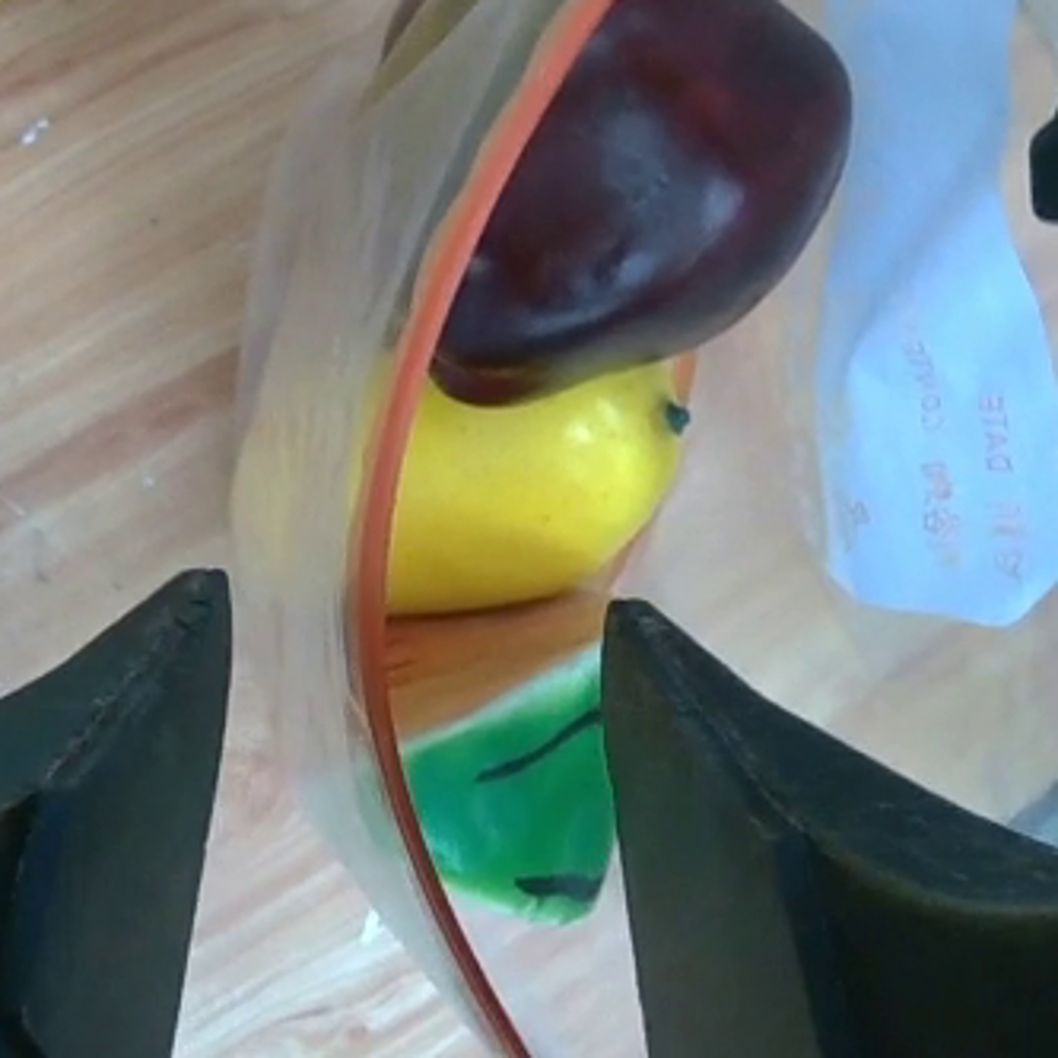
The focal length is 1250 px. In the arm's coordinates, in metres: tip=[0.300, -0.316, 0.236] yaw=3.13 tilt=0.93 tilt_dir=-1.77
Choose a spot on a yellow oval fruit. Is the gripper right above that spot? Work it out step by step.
Yellow oval fruit: at (519, 497)
Where the gripper would land: (237, 547)
Error right in the image: about 0.041 m
Error up in the image: about 0.015 m
Image right, in the arm's axes = (cos(yaw), sin(yaw)) = (cos(3.13), sin(3.13)) = (-1.000, 0.012)
Image up, in the arm's axes = (-sin(yaw), cos(yaw)) = (-0.012, -1.000)
Move = error right * image right + error up * image up = 0.041 * (-1.000, 0.012) + 0.015 * (-0.012, -1.000) = (-0.041, -0.015) m
New position = tip + move = (0.300, -0.316) + (-0.041, -0.015) = (0.259, -0.331) m
Distance to move = sqrt((-0.041)^2 + (-0.015)^2) = 0.044 m
Lined up (within 0.02 m)? 0.044 >= 0.02, so no
